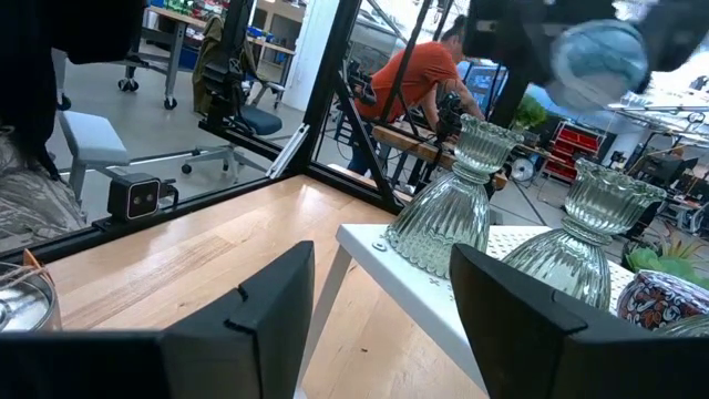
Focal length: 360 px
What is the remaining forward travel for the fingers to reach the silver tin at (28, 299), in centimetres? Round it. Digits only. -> 5
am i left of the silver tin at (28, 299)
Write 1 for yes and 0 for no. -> 0
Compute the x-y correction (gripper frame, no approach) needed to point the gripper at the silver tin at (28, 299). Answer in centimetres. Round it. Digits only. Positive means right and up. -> [-17, -6]
